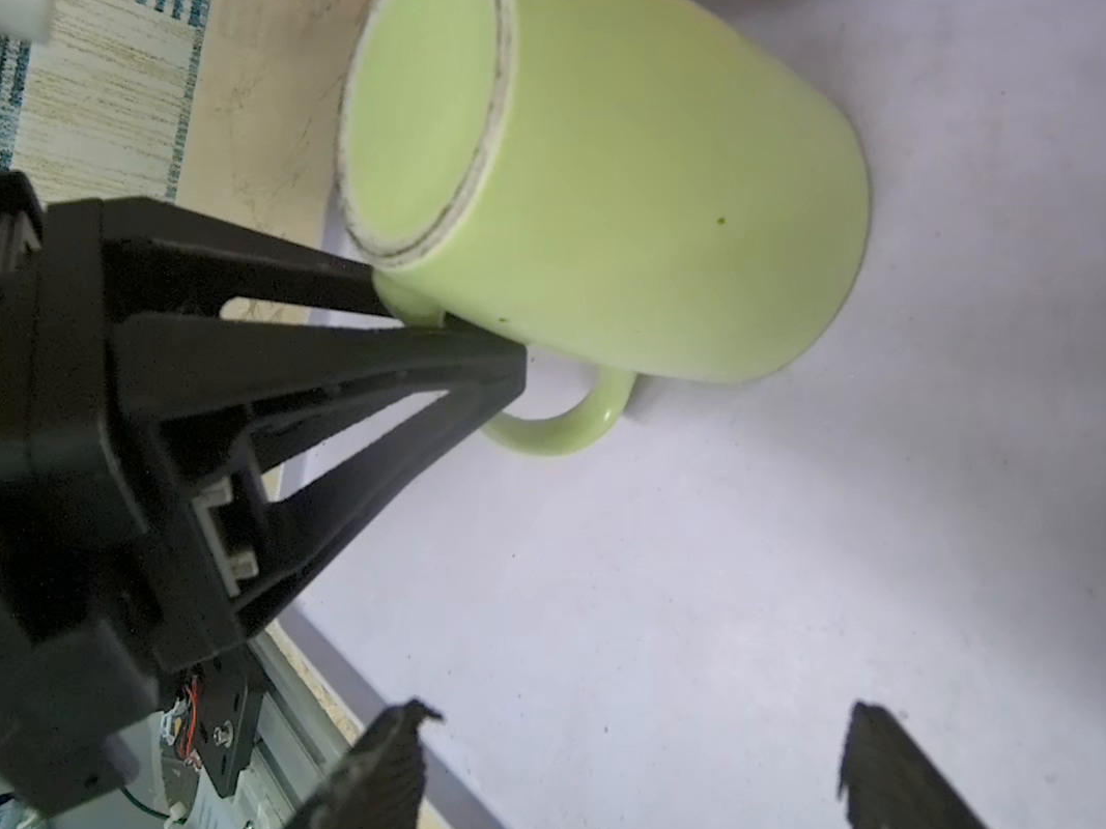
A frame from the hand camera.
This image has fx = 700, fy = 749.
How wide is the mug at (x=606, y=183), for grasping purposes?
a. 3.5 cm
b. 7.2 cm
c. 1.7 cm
b
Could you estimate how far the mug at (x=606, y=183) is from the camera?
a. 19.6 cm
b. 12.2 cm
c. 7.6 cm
b
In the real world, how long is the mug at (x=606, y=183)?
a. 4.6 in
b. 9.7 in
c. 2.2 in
a
